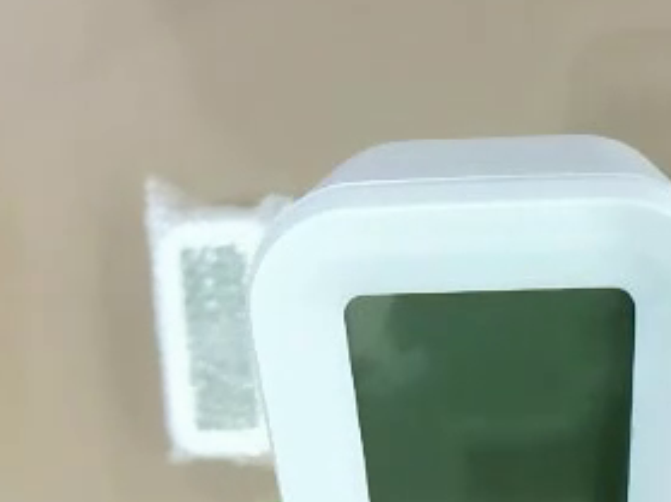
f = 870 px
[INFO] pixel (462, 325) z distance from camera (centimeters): 10.7
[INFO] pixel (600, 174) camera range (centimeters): 10.5
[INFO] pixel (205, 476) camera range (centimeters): 57.2
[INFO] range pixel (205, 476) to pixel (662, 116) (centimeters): 37.8
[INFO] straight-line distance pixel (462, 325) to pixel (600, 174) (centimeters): 2.5
